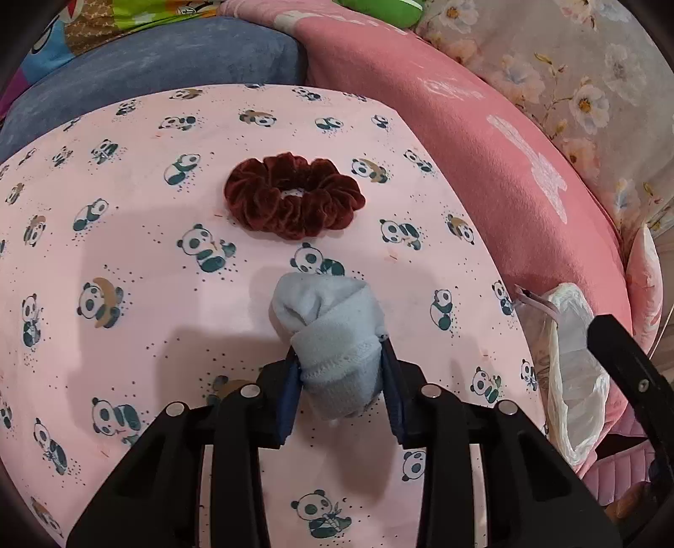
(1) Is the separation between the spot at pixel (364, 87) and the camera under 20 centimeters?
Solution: no
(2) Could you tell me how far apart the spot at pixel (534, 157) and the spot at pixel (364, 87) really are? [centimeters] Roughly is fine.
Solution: 34 centimeters
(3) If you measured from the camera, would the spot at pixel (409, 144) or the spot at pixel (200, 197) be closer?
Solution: the spot at pixel (200, 197)
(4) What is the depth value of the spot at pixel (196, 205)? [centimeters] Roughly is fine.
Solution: 14 centimeters
